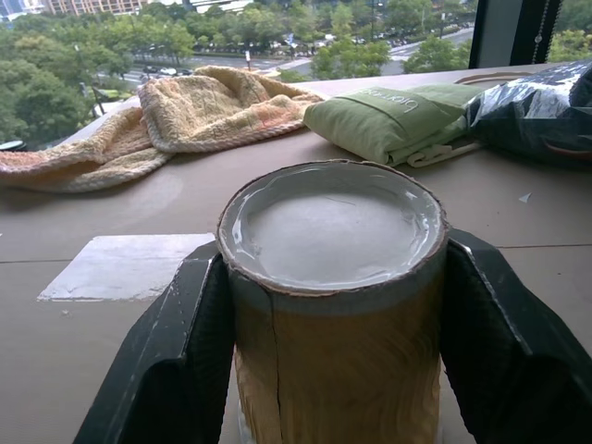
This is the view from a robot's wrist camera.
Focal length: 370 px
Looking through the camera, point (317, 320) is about 6.6 centimeters away.
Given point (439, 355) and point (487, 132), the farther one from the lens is point (487, 132).
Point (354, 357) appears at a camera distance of 6.9 centimeters.
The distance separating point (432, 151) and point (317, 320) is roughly 25.4 centimeters.
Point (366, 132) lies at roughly 29.1 centimeters from the camera.
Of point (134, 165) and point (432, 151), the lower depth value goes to point (432, 151).
